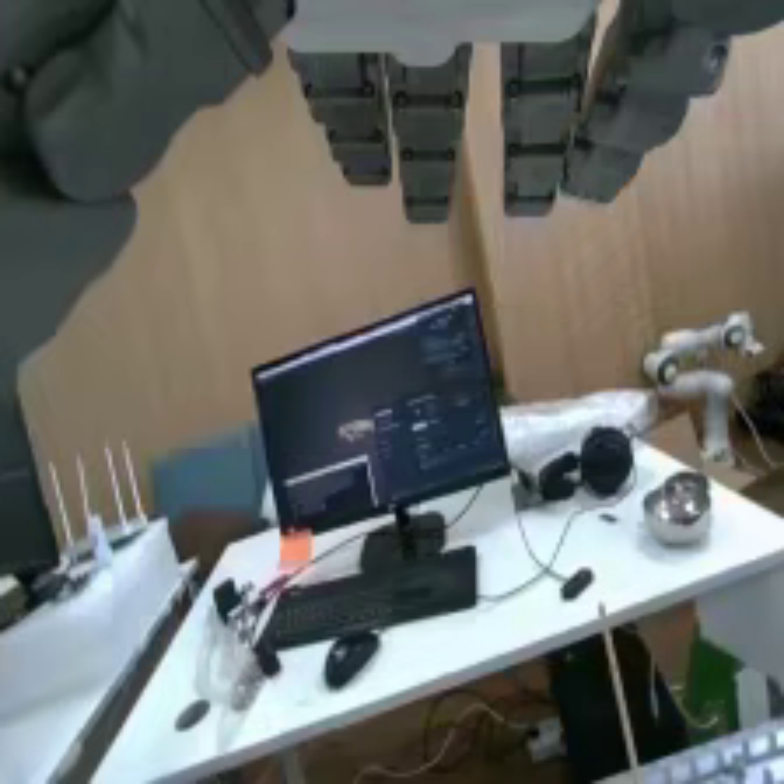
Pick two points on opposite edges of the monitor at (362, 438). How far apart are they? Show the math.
Real size ≈ 54.6 cm
Edge pixels: (266, 458), (496, 412)
Apparent size = √((496 − 266)² + (458 − 412)²) = 235 px
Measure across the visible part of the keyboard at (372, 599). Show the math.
Real size ≈ 42.6 cm
Edge pixels: (272, 624), (473, 576)
Apparent size = √((473 − 272)² + (624 − 576)²) = 207 px
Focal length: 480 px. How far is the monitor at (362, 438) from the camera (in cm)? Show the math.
Depth = focal length × real size / apparent size = 480 × 54.6 / 235 = 111.5 cm
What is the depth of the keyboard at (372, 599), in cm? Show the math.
Depth = focal length × real size / apparent size = 480 × 42.6 / 207 = 98.8 cm
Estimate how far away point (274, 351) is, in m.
2.828
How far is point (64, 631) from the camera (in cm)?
102.7
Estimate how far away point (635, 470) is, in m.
1.107
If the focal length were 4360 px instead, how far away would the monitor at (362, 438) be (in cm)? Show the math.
Depth = focal length × real size / apparent size = 4360 × 54.6 / 235 = 1013.0 cm
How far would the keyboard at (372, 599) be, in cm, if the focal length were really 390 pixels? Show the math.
Depth = focal length × real size / apparent size = 390 × 42.6 / 207 = 80.3 cm
